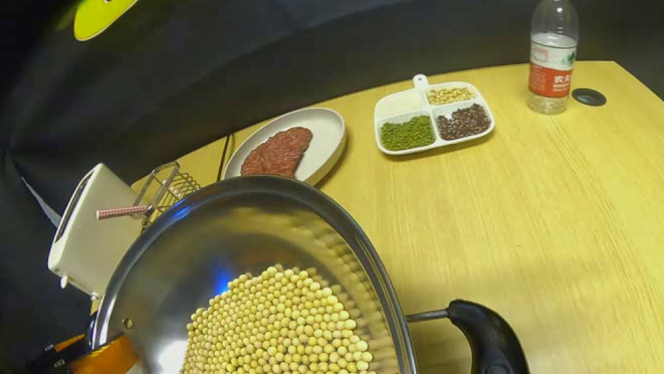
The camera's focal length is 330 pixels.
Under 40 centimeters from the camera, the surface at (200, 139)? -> No.
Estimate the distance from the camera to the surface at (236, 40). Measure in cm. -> 50.0 centimeters.
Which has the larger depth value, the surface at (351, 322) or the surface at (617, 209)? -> The surface at (617, 209).
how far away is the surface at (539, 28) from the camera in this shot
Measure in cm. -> 29.4 centimeters.
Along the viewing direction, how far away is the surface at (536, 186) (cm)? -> 29.7 centimeters.
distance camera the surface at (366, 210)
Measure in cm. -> 37.4 centimeters.
